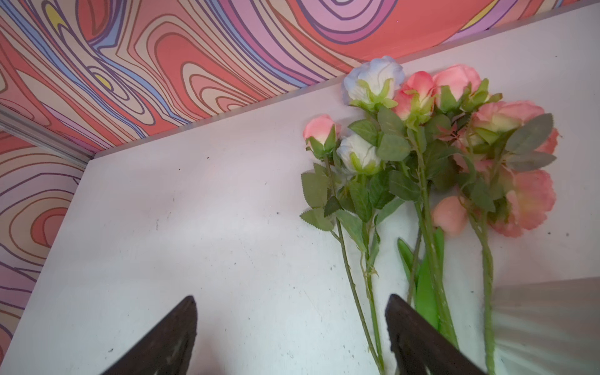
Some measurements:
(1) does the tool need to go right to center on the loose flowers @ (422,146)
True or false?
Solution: true
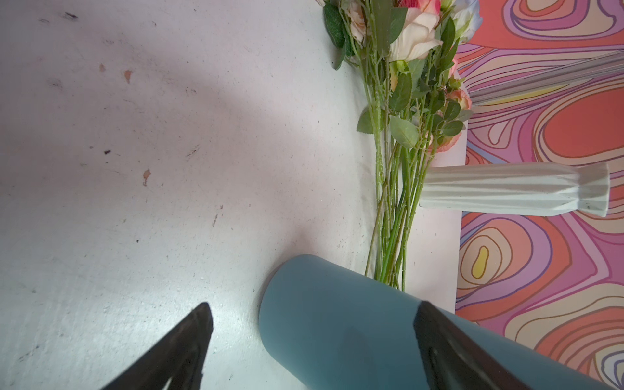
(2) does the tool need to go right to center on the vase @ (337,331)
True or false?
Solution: true
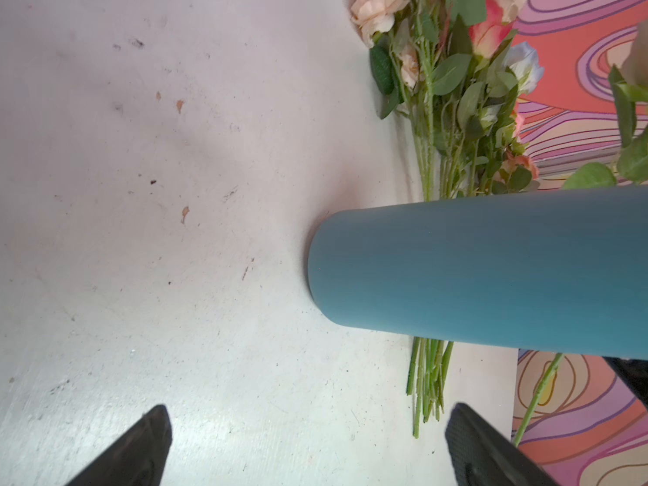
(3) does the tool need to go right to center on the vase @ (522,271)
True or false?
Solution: true
